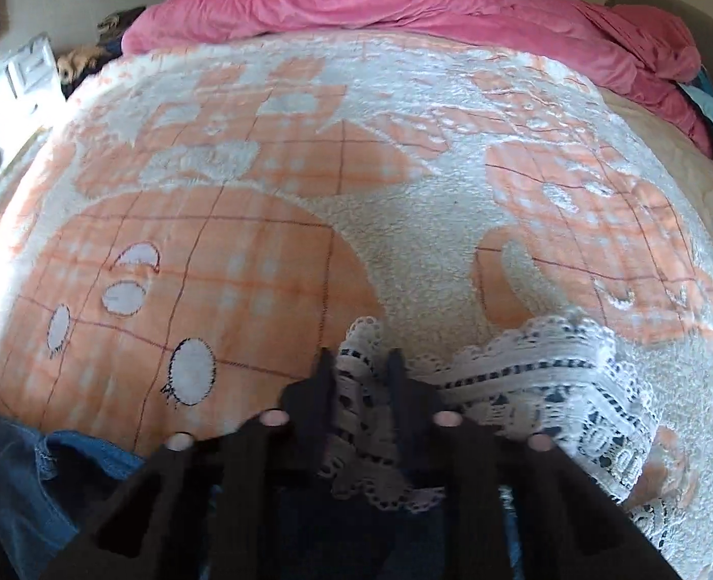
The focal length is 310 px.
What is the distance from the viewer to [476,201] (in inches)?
6.73

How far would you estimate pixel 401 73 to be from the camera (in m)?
0.280

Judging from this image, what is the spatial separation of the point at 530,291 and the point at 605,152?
218mm

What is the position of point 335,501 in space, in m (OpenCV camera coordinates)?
(-0.008, 0.075, 0.092)

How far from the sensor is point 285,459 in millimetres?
65

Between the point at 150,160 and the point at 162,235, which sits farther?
the point at 150,160

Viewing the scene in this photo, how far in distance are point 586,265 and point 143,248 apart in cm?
26.5

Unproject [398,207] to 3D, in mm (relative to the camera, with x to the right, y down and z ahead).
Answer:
(23, -45, 168)

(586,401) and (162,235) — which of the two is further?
(162,235)

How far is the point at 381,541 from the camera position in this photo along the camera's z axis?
8.6 cm

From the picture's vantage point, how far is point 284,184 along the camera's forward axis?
0.590 feet

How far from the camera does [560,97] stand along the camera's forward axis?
278 millimetres

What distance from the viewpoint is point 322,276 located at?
147 millimetres

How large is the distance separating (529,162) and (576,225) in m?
0.064

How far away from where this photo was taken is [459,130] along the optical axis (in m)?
0.213

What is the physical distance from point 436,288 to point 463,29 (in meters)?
0.557

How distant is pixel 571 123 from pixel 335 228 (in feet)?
0.945

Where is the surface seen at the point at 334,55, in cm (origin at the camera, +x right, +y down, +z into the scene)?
(-3.0, -30.2, 32.1)

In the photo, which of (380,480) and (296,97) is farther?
(296,97)

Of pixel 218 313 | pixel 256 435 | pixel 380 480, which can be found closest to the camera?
pixel 256 435

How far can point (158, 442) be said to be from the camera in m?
0.105

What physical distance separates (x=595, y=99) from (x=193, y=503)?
1.898 ft

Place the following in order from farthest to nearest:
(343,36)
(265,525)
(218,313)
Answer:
1. (343,36)
2. (218,313)
3. (265,525)
